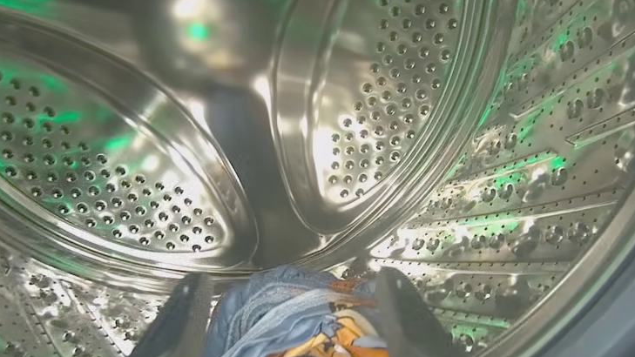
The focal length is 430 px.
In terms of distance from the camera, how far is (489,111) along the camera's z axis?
327mm

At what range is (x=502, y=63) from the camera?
1.036 ft

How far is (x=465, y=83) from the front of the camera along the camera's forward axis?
33.8 centimetres

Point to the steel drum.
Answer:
(96,179)

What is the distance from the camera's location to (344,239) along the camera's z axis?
375 mm

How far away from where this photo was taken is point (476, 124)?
13.29 inches

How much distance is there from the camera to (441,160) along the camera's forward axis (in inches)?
13.93

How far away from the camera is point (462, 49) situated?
32.9 centimetres
